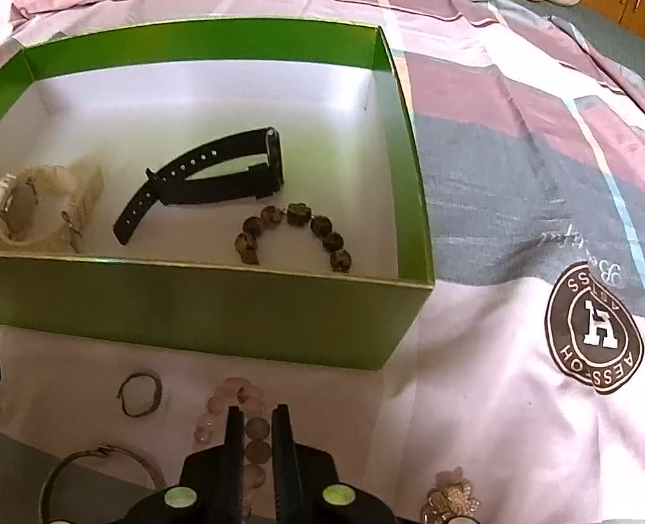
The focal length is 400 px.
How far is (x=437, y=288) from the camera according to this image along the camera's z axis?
20.5 cm

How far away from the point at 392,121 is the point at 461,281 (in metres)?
0.090

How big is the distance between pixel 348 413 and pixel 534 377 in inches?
3.98

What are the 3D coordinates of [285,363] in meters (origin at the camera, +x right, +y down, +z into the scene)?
(-0.016, 0.044, 0.173)

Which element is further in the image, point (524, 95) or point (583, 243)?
point (524, 95)

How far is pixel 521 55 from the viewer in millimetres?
395

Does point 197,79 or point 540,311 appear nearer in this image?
point 540,311

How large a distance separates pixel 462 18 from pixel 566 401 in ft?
1.619

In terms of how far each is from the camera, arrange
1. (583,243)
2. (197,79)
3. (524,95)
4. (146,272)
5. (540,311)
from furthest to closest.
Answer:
(524,95) > (197,79) > (583,243) > (540,311) > (146,272)

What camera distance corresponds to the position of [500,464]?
0.154 metres

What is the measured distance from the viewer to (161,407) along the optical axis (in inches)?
6.12

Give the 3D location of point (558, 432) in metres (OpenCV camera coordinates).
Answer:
(0.123, 0.079, 0.165)

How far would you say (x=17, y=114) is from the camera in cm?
23.3

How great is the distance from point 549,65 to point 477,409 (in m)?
0.431

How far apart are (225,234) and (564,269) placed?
0.197 meters

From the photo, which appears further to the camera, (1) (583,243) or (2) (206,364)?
(1) (583,243)

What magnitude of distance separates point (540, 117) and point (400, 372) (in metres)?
0.296

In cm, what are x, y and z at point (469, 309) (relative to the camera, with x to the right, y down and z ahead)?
(7.6, 2.2, 19.8)

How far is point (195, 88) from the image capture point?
271mm

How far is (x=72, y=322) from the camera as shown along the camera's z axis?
15.3cm

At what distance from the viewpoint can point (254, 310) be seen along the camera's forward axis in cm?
13.5

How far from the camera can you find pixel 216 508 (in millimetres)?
67

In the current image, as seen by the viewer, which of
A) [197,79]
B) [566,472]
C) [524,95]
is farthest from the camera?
[524,95]
